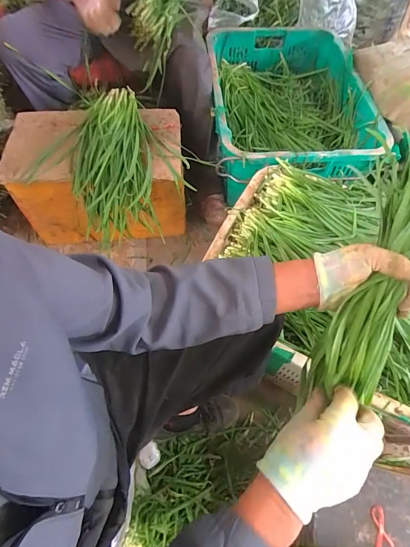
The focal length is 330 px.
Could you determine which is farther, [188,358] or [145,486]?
[145,486]

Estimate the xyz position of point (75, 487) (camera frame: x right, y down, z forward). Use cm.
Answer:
(-11.0, 18.2, 28.3)

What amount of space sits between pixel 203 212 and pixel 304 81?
2.233 feet

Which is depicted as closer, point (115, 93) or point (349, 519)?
point (349, 519)

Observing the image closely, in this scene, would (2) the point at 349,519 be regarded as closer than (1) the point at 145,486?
Yes

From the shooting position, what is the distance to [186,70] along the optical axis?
3.192 ft

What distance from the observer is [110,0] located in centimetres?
89.4

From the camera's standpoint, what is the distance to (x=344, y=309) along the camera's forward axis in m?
0.40

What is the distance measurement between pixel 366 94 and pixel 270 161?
1.496ft

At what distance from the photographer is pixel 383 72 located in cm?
105.0

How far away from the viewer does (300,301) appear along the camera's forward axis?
1.373ft

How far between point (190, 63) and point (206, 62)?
56 mm

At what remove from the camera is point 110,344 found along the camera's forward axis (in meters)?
0.43

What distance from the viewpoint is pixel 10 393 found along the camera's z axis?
25.9cm

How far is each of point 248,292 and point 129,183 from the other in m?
0.53

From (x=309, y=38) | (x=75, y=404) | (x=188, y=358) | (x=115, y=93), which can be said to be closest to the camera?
(x=75, y=404)

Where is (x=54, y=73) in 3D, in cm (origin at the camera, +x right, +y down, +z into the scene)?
(-51.2, -68.0, 111.5)

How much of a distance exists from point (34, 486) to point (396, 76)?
1.30m

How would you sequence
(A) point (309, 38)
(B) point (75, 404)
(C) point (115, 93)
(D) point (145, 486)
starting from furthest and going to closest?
(A) point (309, 38) > (C) point (115, 93) > (D) point (145, 486) > (B) point (75, 404)

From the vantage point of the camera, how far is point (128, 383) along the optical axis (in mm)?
502

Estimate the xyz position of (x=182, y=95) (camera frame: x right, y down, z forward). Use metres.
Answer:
(-0.069, -0.550, 1.018)

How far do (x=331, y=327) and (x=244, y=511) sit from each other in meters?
0.22

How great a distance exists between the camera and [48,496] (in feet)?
0.83
